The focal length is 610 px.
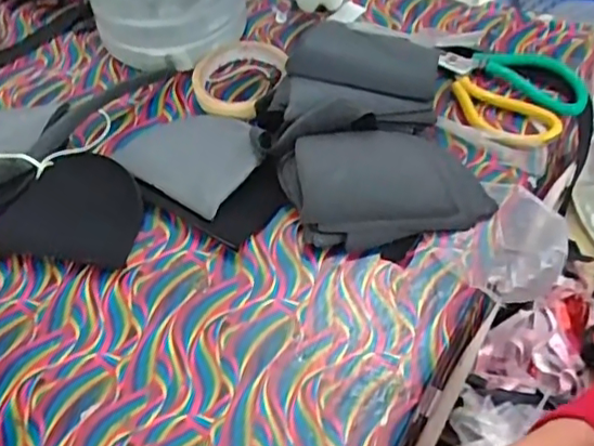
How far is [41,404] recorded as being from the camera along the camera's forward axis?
40.9 centimetres

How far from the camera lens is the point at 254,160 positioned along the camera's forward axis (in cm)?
49.8

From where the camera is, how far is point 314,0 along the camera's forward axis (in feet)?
2.120

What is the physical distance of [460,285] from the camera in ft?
1.462

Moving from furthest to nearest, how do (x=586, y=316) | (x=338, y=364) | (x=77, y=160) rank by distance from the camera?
(x=586, y=316) → (x=77, y=160) → (x=338, y=364)

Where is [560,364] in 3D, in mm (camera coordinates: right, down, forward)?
(459, 246, 1065)

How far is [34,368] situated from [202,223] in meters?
0.157

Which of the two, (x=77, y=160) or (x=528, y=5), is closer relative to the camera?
(x=77, y=160)

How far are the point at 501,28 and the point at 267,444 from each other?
0.486 metres

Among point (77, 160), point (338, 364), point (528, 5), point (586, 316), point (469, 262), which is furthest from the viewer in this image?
point (528, 5)

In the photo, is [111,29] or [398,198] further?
[111,29]

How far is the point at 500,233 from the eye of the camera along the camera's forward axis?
0.467 metres

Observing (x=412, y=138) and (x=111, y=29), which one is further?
(x=111, y=29)

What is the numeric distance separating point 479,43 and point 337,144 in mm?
196

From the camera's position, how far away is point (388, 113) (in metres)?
0.529

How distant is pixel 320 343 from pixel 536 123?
0.930 feet

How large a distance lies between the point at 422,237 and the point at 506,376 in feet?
2.308

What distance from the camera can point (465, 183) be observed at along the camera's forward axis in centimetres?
48.6

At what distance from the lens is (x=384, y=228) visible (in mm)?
466

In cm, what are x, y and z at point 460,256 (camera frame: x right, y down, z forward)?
(12.3, 2.5, 46.2)

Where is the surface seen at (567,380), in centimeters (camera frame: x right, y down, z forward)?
(46.1, 26.9, 104.5)

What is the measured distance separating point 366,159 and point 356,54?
0.126 metres

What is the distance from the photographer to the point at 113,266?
0.472 meters
